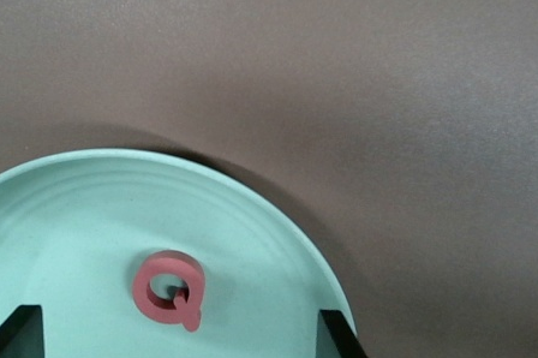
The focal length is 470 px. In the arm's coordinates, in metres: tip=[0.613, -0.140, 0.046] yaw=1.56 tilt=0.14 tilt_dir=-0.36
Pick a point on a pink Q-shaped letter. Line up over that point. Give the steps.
Pink Q-shaped letter: pixel (184, 310)
Where the gripper would land: (191, 276)
Gap right in the picture ≈ -0.004 m
Gap up in the picture ≈ -0.017 m
Picture right, in the arm's axes = (cos(yaw), sin(yaw)) = (cos(1.56), sin(1.56)) = (0.011, 1.000)
Picture up, in the arm's axes = (-sin(yaw), cos(yaw)) = (-1.000, 0.011)
Move = gap right × picture right + gap up × picture up = -0.004 × (0.011, 1.000) + (-0.017) × (-1.000, 0.011) = (0.017, -0.004) m
New position = tip + move = (0.613, -0.140) + (0.017, -0.004) = (0.630, -0.144) m
Length of the move = √(0.017² + (-0.004)²) = 0.017 m
Already lined up (within 0.02 m)? 0.017 < 0.02, so yes
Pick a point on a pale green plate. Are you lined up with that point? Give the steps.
Pale green plate: pixel (58, 232)
Where the gripper would land: (191, 276)
Gap right in the picture ≈ -0.060 m
Gap up in the picture ≈ 0.018 m
Picture right, in the arm's axes = (cos(yaw), sin(yaw)) = (cos(1.56), sin(1.56)) = (0.011, 1.000)
Picture up, in the arm's axes = (-sin(yaw), cos(yaw)) = (-1.000, 0.011)
Move = gap right × picture right + gap up × picture up = -0.060 × (0.011, 1.000) + 0.018 × (-1.000, 0.011) = (-0.019, -0.060) m
New position = tip + move = (0.613, -0.140) + (-0.019, -0.060) = (0.594, -0.200) m
Length of the move = √((-0.019)² + (-0.060)²) = 0.063 m
Lined up (within 0.02 m)? 0.063 ≥ 0.02, so no
